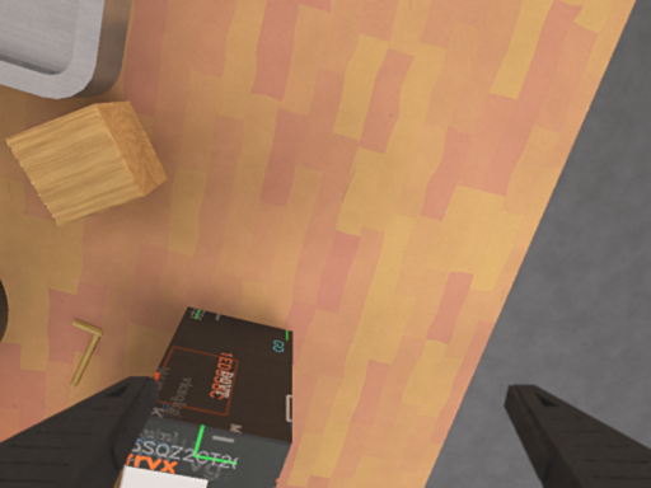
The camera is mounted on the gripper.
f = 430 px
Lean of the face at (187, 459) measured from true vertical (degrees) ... 90
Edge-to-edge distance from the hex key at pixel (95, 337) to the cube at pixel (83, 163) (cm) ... 6
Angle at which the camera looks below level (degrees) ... 70
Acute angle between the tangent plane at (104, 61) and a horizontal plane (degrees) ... 90
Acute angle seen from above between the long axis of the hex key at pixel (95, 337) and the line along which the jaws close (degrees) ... 60
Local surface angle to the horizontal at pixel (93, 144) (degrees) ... 0
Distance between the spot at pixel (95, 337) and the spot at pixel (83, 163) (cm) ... 9
